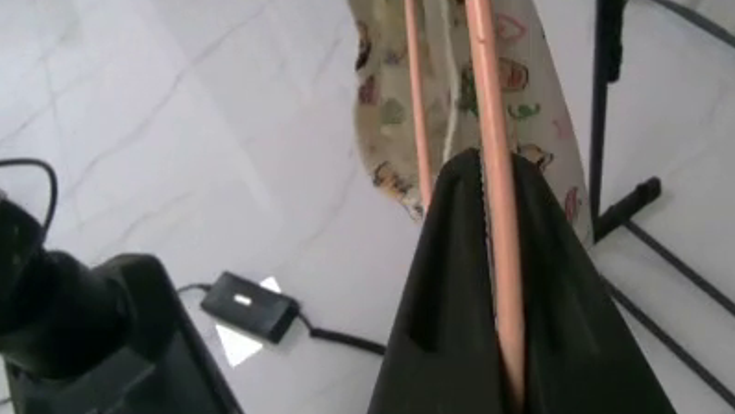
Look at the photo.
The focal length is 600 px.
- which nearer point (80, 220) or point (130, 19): point (80, 220)
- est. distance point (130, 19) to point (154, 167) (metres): 0.87
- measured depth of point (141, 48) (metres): 2.18
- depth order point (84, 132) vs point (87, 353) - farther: point (84, 132)
